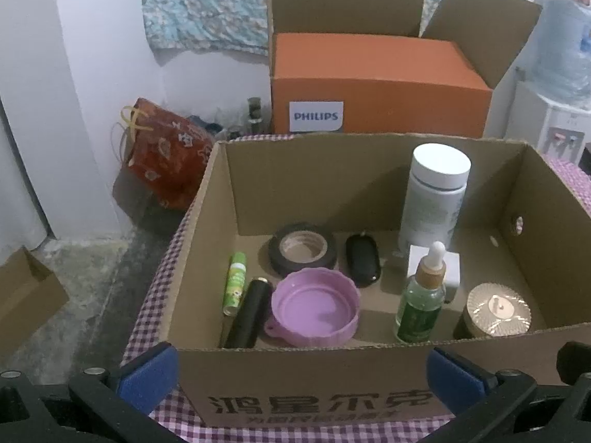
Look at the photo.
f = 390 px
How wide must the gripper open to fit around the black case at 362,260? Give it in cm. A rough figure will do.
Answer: 3
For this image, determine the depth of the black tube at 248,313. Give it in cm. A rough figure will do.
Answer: 30
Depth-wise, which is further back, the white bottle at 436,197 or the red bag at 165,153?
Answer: red bag
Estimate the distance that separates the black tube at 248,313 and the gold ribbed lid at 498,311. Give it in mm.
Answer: 194
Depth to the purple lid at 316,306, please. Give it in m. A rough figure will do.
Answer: 0.32
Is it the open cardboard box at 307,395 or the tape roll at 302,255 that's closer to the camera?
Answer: open cardboard box
